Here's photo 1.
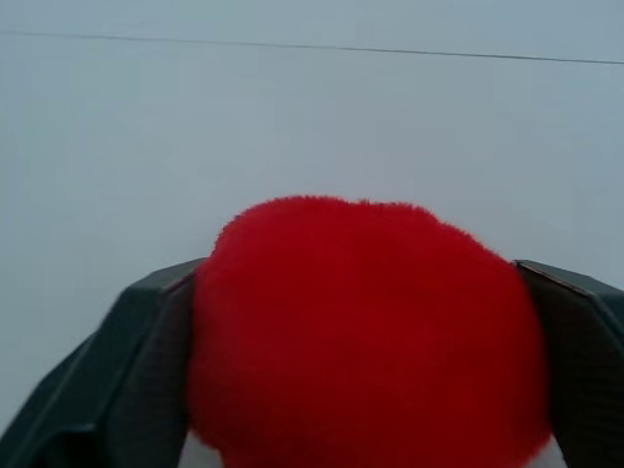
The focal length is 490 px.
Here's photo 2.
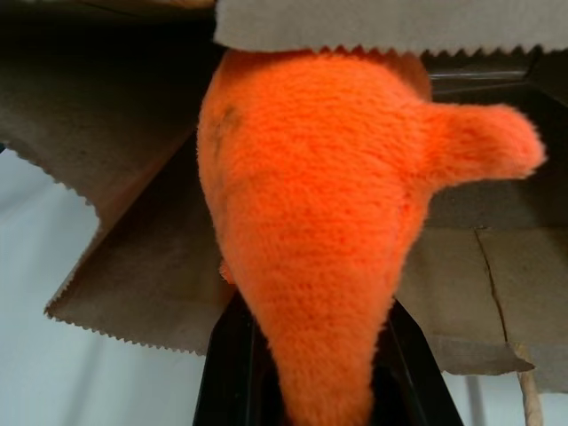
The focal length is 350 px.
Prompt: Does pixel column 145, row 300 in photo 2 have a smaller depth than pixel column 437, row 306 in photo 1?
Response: Nope

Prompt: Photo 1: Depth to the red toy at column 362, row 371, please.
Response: About 7 centimetres

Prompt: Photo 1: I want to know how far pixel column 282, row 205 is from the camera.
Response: About 9 centimetres

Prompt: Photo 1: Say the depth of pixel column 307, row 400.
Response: About 7 centimetres

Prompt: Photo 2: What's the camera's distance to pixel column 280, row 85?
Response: About 5 centimetres

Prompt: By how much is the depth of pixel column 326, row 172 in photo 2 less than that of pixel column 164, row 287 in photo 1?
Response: 2 centimetres

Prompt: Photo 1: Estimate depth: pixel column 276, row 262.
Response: About 8 centimetres

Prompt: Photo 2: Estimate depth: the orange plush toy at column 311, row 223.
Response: About 5 centimetres

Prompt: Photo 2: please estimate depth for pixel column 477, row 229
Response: About 16 centimetres

